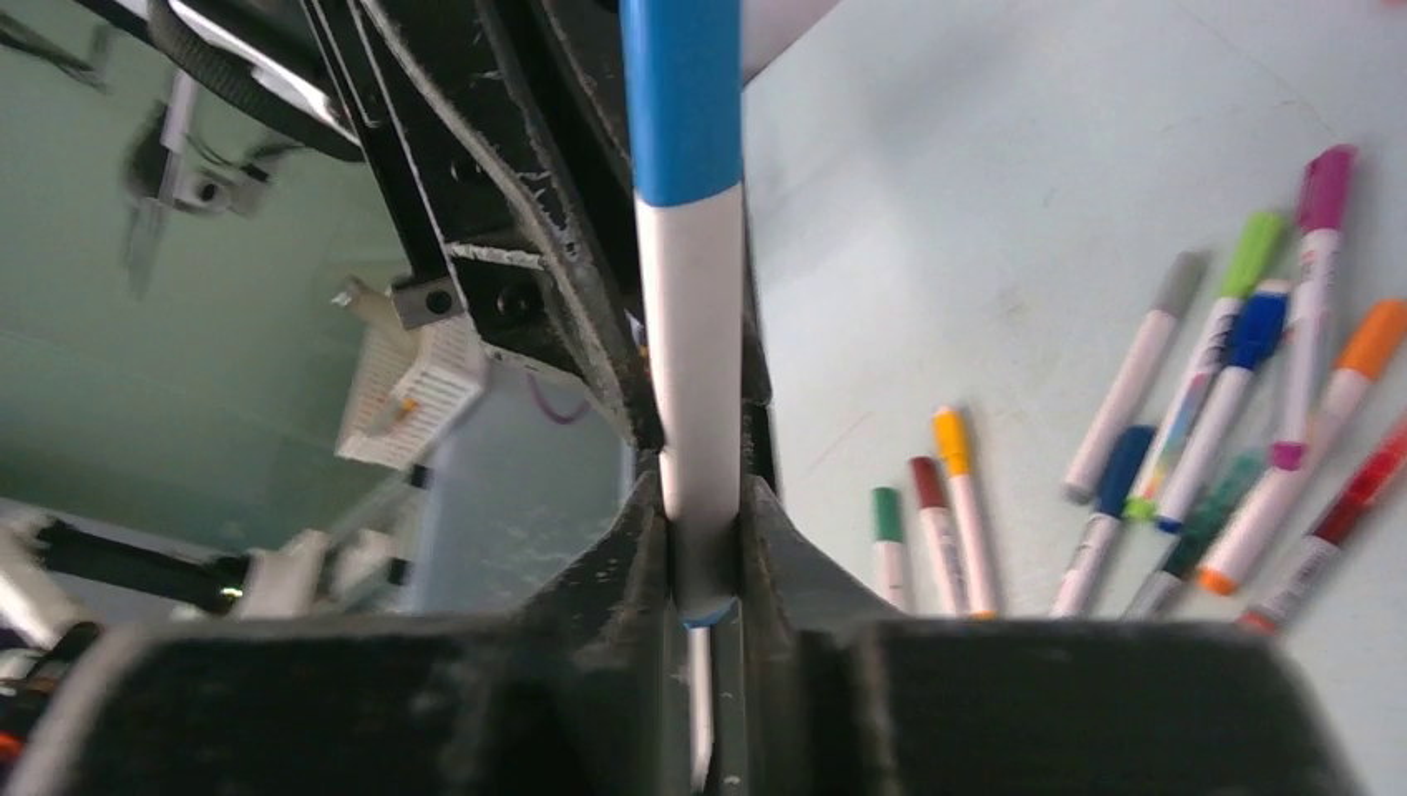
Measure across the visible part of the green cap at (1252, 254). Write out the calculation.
Physical size ~ 3.8 cm
Endpoints: (1237, 295), (1270, 212)
Size in pixels = sqrt((1270 - 1237)**2 + (295 - 212)**2) = 89 px
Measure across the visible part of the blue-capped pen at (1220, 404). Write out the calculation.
Physical size ~ 10.9 cm
Endpoints: (1160, 526), (1283, 280)
Size in pixels = sqrt((1283 - 1160)**2 + (526 - 280)**2) = 275 px
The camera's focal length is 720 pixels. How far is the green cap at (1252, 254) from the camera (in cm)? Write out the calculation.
Depth = focal length * physical size / size in pixels = 720 * 3.8 / 89 = 30.7 cm
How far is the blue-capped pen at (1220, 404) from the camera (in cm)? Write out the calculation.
Depth = focal length * physical size / size in pixels = 720 * 10.9 / 275 = 28.5 cm
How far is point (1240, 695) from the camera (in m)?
0.03
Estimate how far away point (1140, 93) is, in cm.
37.2
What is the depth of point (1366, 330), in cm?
25.5
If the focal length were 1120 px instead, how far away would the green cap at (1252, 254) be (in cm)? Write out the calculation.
Depth = focal length * physical size / size in pixels = 1120 * 3.8 / 89 = 47.8 cm
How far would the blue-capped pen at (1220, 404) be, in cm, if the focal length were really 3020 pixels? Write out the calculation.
Depth = focal length * physical size / size in pixels = 3020 * 10.9 / 275 = 119.7 cm
